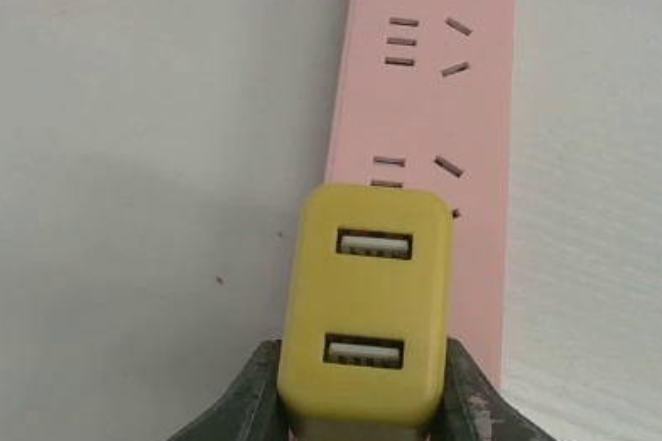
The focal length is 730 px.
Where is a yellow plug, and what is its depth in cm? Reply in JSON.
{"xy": [370, 299], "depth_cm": 11.4}
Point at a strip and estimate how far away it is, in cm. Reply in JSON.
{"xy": [441, 44], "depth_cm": 18.7}
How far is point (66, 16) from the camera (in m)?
0.218
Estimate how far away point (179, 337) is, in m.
0.184
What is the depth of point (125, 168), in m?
0.200
